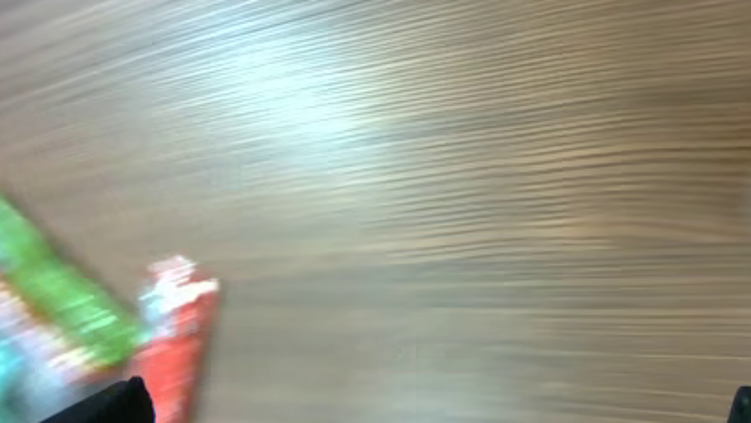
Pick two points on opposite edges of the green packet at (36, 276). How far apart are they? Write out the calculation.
Physical size ≈ 2.8 cm
Opposite edges: (20, 294), (56, 255)
Apparent size = √((56 − 20)² + (294 − 255)²) = 53 px
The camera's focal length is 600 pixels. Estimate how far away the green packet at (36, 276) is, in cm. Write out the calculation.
Depth = focal length × physical size ÷ apparent size = 600 × 2.8 ÷ 53 = 31.7 cm
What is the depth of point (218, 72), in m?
0.268
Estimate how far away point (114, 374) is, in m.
0.332
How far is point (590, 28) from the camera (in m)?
0.203
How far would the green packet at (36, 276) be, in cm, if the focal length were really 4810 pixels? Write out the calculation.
Depth = focal length × physical size ÷ apparent size = 4810 × 2.8 ÷ 53 = 254.1 cm
